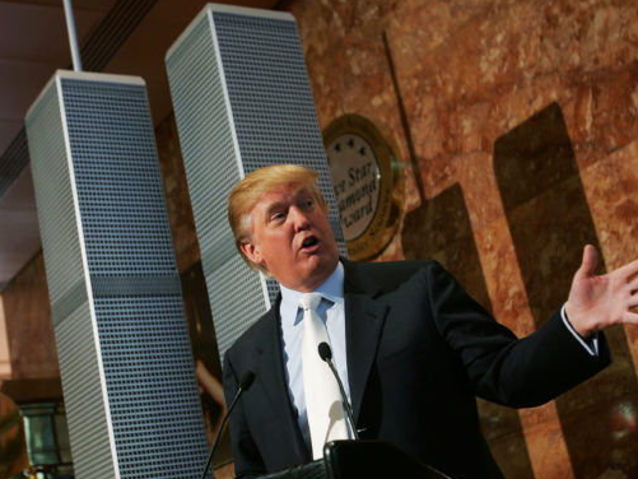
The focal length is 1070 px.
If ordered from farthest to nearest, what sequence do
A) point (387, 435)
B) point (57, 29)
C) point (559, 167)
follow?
point (57, 29)
point (559, 167)
point (387, 435)

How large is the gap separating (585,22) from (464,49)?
2.40 ft

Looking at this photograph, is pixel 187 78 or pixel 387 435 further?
pixel 187 78

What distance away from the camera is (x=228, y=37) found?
4.07m

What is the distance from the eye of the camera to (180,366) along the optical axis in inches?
168

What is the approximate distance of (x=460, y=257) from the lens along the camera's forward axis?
4.56 meters

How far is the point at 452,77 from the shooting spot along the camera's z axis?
4.63 meters

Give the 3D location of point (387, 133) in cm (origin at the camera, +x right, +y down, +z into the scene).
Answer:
(32, -50, 503)

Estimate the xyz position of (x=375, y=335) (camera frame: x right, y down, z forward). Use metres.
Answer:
(0.12, 0.20, 2.27)

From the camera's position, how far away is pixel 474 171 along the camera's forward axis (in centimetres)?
448

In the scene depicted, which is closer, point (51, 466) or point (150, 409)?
point (150, 409)

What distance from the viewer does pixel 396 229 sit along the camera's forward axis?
195 inches

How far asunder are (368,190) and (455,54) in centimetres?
85

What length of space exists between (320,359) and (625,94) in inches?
77.6

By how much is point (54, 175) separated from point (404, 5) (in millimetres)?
1775

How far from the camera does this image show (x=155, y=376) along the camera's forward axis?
418 centimetres

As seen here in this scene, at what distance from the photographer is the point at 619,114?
379 cm

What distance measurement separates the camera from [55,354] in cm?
926

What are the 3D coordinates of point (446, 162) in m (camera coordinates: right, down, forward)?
(0.56, -0.34, 4.66)

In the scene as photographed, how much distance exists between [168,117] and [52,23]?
165 centimetres

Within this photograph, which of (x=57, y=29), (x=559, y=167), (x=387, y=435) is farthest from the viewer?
(x=57, y=29)

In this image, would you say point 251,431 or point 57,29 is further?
point 57,29

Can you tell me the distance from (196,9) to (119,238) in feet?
7.11
